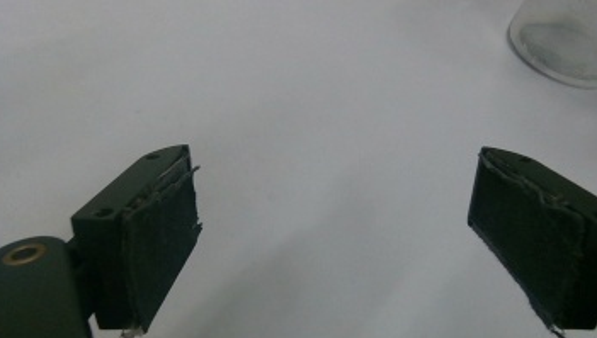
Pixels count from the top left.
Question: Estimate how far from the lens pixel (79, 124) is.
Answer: Roughly 0.18 meters.

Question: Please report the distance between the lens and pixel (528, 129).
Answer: Roughly 0.21 meters.

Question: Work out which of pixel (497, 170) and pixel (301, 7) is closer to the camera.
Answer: Pixel (497, 170).

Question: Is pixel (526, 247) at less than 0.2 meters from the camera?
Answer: Yes.

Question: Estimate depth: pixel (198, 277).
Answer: Roughly 0.14 meters.

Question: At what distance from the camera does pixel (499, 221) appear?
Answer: Roughly 0.09 meters.

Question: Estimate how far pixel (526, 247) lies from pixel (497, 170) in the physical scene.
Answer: Roughly 0.02 meters.

